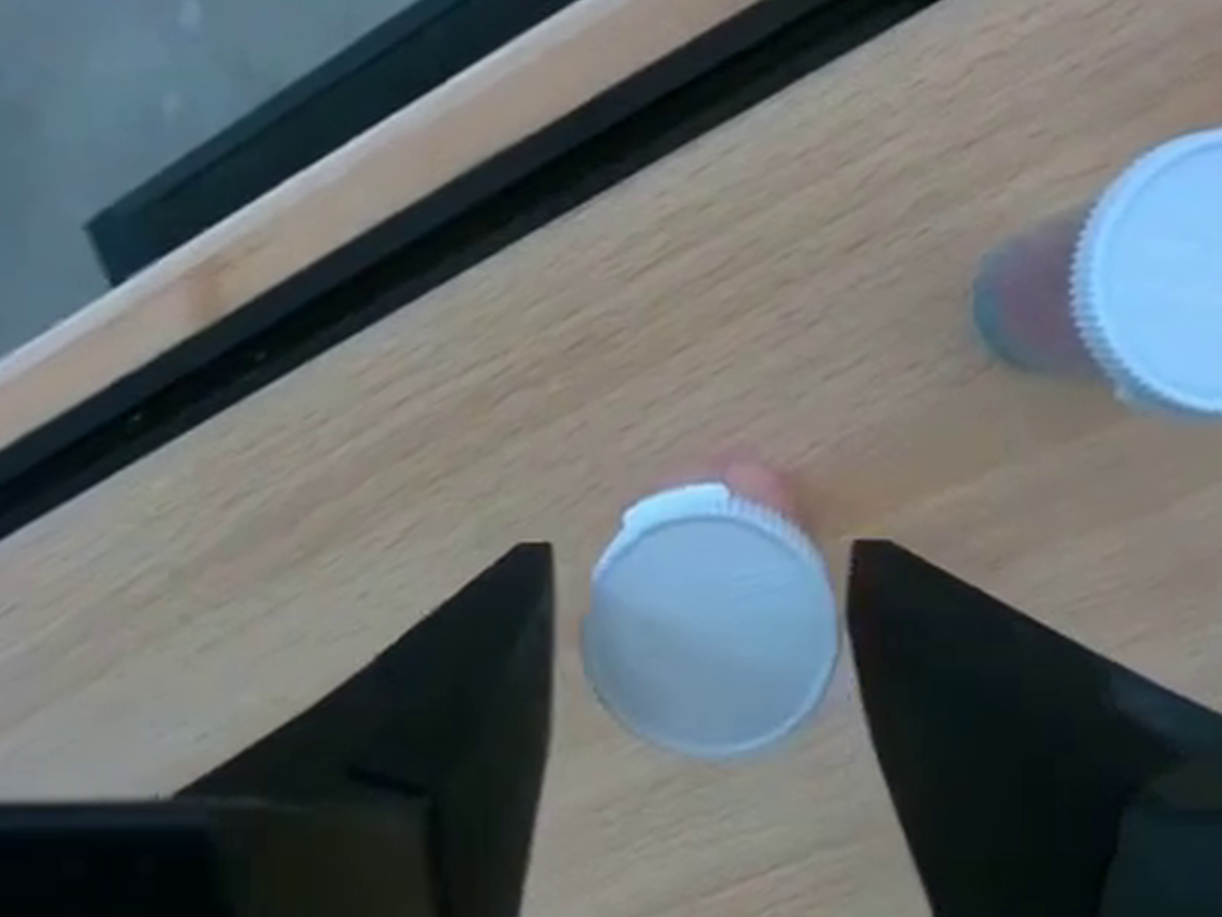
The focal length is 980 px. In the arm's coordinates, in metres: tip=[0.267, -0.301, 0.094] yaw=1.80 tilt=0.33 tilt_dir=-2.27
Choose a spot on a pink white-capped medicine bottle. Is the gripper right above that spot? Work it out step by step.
Pink white-capped medicine bottle: at (708, 624)
Where the gripper would land: (728, 594)
Offset right in the image ≈ 0.000 m
Offset up in the image ≈ -0.001 m
Image right, in the arm's axes = (cos(yaw), sin(yaw)) = (cos(1.80), sin(1.80)) = (-0.227, 0.974)
Image up, in the arm's axes = (-sin(yaw), cos(yaw)) = (-0.974, -0.227)
Move = offset right * image right + offset up * image up = 0.000 * (-0.227, 0.974) + (-0.001) * (-0.974, -0.227) = (0.001, 0.000) m
Target = tip + move = (0.267, -0.301) + (0.001, 0.000) = (0.268, -0.301) m
Distance to move = sqrt(0.001^2 + 0.000^2) = 0.001 m
Lined up (within 0.02 m)? 0.001 < 0.02, so yes
